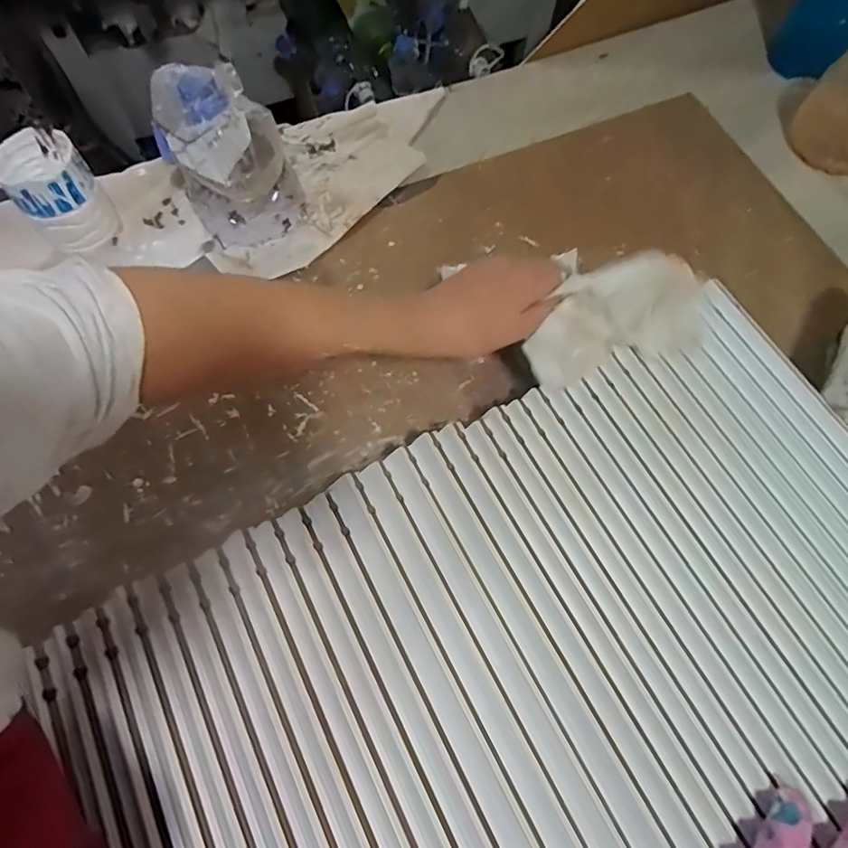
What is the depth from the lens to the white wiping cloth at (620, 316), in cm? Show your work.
Edge pixels: (522, 345), (704, 290)
Actual span across the line of sight ≈ 14.4 cm
Span in pixels = √((704 − 522)² + (345 − 290)²) = 190 px
Focal length ≈ 520 px
Distance = focal length × actual span ÷ span in pixels = 520 × 14.4 ÷ 190 = 39.4 cm
